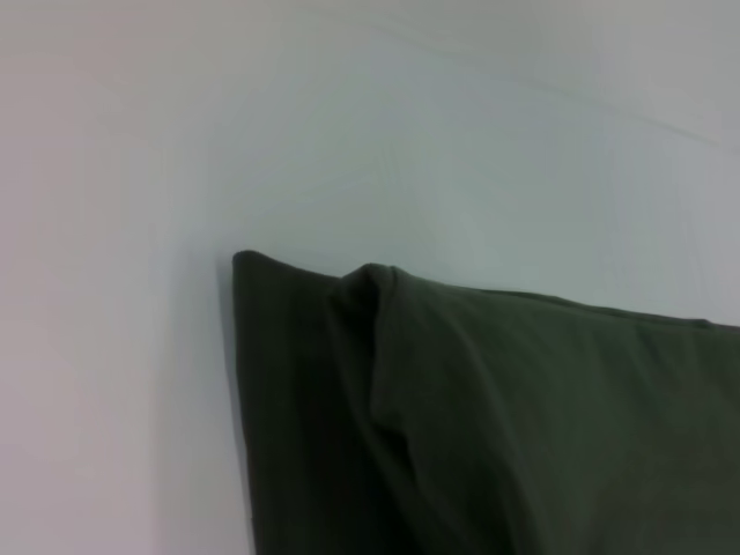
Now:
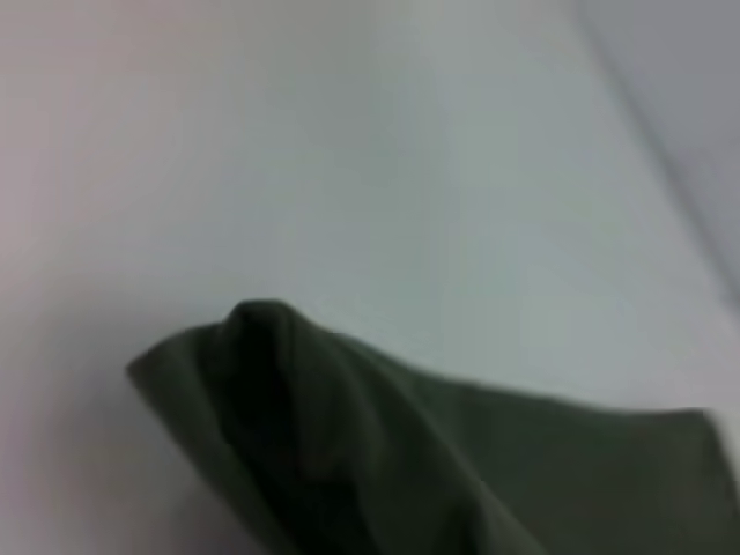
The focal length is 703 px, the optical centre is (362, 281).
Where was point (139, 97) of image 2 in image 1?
[279, 58]
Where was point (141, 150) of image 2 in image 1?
[285, 113]
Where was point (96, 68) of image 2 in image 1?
[236, 32]
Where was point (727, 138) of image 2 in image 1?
out of view
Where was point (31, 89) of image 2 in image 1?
[179, 59]
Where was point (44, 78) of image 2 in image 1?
[189, 46]
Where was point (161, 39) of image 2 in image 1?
out of view
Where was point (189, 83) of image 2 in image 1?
[325, 38]
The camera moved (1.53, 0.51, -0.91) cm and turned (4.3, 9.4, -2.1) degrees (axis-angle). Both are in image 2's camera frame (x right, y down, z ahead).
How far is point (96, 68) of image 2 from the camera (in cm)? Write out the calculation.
Match in image 1: (236, 32)
Lens distortion: small
Corrected for the turn = (236, 32) rotated by (-4.3, -9.4, 2.1) degrees = (125, 74)
Parallax in x = 125 - 96 = 29 px
Pixels from centre = 125 - 362 = -237 px
Depth = (focal length * move right - pixels from centre * move ahead) / parallax = (703 * 1.53 - (-237) * (-0.91)) / 29 = (1075.59 - 215.67) / 29 = 859.92 / 29 = 29.7 cm
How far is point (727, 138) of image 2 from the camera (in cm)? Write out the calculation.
Match in image 1: out of view, so can't triangulate
Estimated depth ~ 87.2 cm
